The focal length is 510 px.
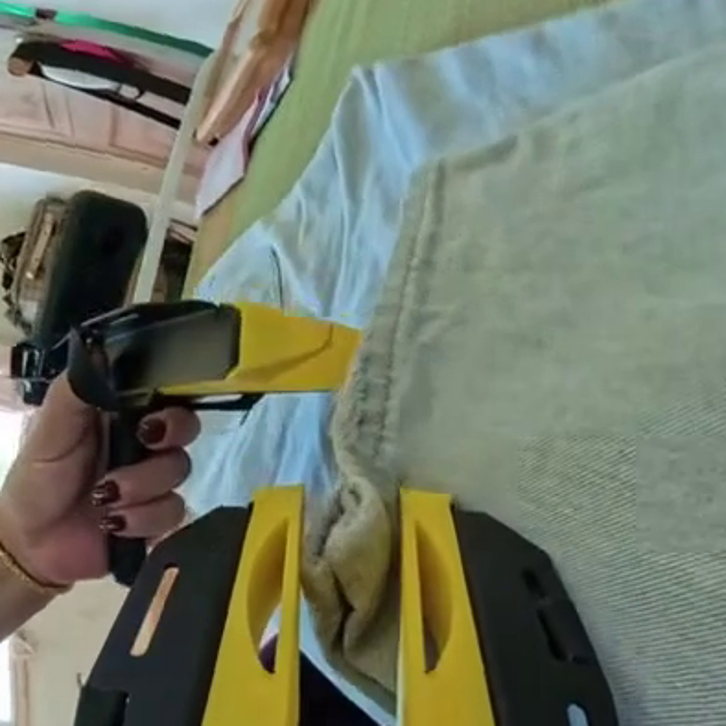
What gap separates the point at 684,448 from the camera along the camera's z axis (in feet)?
0.315

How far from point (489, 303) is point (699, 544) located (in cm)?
9.7

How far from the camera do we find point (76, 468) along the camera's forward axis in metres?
0.195

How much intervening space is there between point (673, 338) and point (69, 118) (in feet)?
5.687

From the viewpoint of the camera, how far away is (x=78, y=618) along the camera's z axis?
7.251 feet

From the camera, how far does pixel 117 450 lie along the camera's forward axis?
0.207 meters

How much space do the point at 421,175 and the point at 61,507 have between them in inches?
8.12

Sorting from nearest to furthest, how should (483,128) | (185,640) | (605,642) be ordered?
(185,640) → (605,642) → (483,128)

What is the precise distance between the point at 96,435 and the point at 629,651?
0.208 metres

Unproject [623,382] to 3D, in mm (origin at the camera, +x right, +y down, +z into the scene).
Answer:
(61, 2, 115)

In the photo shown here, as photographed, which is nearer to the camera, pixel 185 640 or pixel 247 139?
pixel 185 640

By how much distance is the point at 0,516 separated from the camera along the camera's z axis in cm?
20.1

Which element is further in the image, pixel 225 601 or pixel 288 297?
pixel 288 297

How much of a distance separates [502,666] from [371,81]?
0.294 metres

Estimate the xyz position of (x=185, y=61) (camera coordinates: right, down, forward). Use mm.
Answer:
(-368, -678, 1024)

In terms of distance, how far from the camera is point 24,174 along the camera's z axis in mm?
1586

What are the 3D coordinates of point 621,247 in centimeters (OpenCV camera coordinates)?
(6.6, -3.3, 12.7)

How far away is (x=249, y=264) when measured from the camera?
0.403 meters

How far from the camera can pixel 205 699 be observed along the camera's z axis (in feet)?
0.198

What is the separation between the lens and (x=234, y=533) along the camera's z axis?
0.095 meters

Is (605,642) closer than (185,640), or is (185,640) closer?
(185,640)

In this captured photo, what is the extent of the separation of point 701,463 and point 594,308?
5.1 cm

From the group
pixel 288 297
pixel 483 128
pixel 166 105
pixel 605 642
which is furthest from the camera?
pixel 166 105
